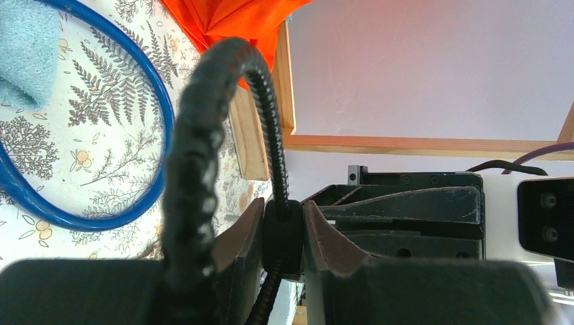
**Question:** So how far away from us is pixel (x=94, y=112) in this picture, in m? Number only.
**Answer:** 0.257

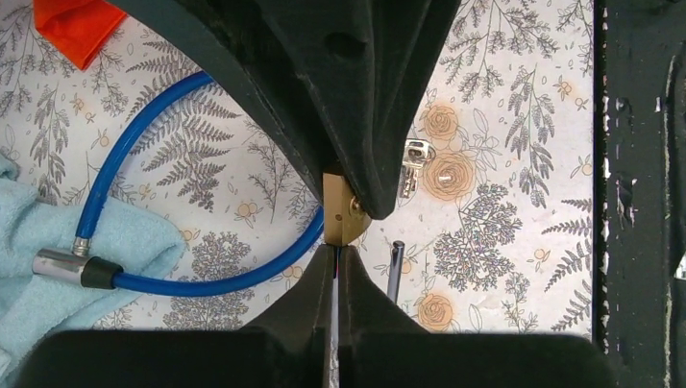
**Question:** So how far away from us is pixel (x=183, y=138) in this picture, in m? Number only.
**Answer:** 0.347

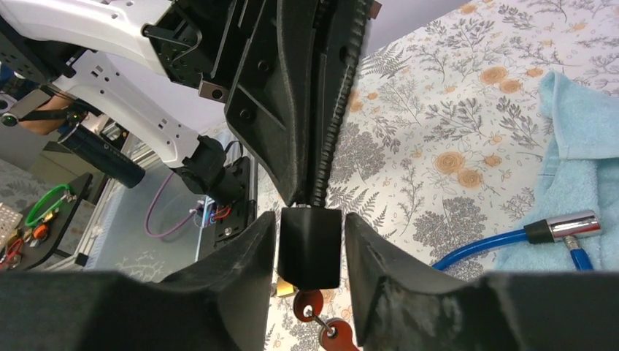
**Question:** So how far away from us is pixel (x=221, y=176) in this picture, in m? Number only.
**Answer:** 0.593

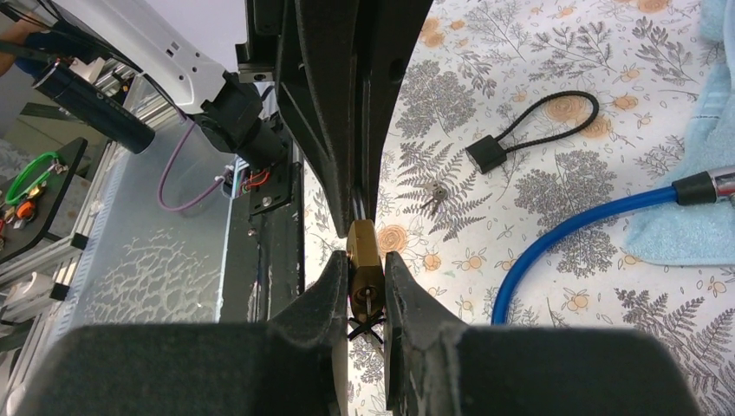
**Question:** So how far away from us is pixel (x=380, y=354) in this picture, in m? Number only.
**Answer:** 0.359

